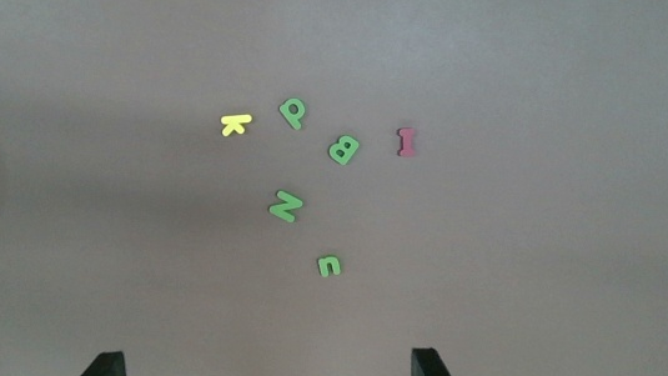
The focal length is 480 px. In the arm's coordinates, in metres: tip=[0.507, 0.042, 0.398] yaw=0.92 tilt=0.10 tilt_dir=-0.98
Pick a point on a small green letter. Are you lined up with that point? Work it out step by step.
Small green letter: at (292, 109)
Going straight down, the gripper lands at: (300, 159)
Error right in the image: about -0.008 m
Error up in the image: about 0.057 m
Image right, in the arm's axes = (cos(yaw), sin(yaw)) = (cos(0.92), sin(0.92)) = (0.606, 0.796)
Image up, in the arm's axes = (-sin(yaw), cos(yaw)) = (-0.796, 0.606)
Move = error right * image right + error up * image up = -0.008 * (0.606, 0.796) + 0.057 * (-0.796, 0.606) = (-0.050, 0.028) m
New position = tip + move = (0.507, 0.042) + (-0.050, 0.028) = (0.457, 0.070) m
Distance to move = sqrt((-0.050)^2 + 0.028^2) = 0.057 m
Lined up (within 0.02 m)? 0.057 >= 0.02, so no
